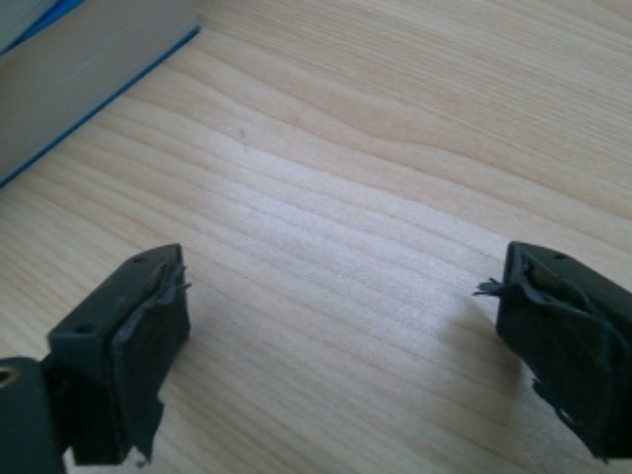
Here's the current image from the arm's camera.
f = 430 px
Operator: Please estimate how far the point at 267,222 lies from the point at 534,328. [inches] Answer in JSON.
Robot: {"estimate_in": 2.7}
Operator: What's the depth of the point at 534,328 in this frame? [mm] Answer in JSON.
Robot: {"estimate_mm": 78}
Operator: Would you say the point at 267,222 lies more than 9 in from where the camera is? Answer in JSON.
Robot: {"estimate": false}
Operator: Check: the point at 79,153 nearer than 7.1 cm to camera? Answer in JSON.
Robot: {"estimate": false}
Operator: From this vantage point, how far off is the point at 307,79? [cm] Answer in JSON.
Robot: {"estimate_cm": 14.6}
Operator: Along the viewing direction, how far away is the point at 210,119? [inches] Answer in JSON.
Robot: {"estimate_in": 5.4}
